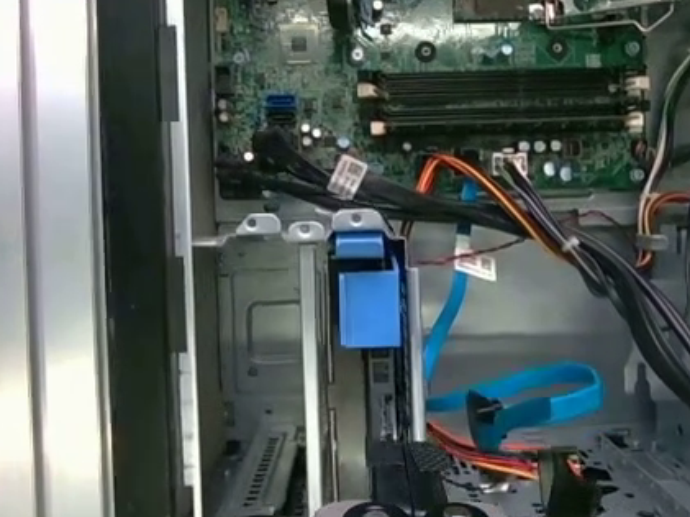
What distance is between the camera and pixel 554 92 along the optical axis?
0.353 m

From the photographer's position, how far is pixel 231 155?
1.175ft

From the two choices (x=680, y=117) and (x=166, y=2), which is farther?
(x=680, y=117)

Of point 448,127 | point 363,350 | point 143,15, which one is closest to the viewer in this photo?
point 143,15

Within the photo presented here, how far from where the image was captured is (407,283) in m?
0.238

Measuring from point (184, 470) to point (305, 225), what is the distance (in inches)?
3.58

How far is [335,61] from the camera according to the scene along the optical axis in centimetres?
36.0

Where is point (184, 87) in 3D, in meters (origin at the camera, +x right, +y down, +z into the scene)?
(-0.053, -0.057, 0.214)

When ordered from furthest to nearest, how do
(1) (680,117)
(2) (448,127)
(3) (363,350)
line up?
(1) (680,117)
(2) (448,127)
(3) (363,350)

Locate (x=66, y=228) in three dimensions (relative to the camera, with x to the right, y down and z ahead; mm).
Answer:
(-165, -18, 389)

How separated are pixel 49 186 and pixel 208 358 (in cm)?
14.6

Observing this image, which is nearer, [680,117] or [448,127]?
[448,127]

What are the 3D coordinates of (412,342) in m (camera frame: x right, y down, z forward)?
(0.024, 0.030, 0.237)

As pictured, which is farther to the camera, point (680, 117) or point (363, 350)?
point (680, 117)

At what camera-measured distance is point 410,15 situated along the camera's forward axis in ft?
1.177

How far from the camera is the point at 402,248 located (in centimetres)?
23.9

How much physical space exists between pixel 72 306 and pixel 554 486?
11.51 inches

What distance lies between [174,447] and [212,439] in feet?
0.377

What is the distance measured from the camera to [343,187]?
11.75 inches

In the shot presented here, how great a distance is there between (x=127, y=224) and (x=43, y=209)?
210 millimetres

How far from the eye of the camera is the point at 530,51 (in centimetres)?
35.9

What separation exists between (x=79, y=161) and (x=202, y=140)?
0.325 ft

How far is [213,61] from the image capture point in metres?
0.359
